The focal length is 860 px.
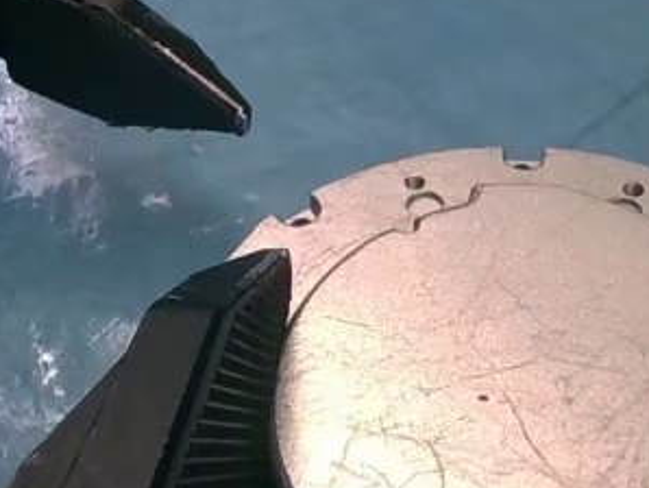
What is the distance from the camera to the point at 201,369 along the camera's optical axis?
7.8 cm

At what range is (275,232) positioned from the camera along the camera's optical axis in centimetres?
11.9

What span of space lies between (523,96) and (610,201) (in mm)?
102

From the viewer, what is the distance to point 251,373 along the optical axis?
88 millimetres

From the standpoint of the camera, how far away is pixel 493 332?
0.322 feet

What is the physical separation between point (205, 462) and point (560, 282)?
0.162ft

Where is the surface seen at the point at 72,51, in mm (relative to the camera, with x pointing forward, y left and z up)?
(166, 47, 36)

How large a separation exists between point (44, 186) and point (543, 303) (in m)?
0.132

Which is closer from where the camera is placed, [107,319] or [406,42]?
[107,319]

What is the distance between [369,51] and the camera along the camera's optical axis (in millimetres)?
230

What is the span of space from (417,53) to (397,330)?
0.473ft

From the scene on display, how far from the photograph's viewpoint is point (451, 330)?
0.099 metres

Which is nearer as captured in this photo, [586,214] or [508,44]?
[586,214]

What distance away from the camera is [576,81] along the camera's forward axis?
215 millimetres

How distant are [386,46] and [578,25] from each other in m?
0.056

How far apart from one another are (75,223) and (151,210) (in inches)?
0.62

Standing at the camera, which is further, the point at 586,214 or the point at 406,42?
the point at 406,42

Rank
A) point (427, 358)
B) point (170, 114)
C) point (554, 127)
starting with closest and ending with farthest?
point (427, 358), point (170, 114), point (554, 127)

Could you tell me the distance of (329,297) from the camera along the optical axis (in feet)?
0.345

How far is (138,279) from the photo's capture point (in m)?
0.176

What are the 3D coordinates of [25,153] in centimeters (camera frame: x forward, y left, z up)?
(20.6, 6.8, 2.1)

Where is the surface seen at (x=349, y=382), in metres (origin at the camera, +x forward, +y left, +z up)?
(0.095, -0.003, -0.015)

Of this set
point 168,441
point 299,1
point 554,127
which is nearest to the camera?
point 168,441
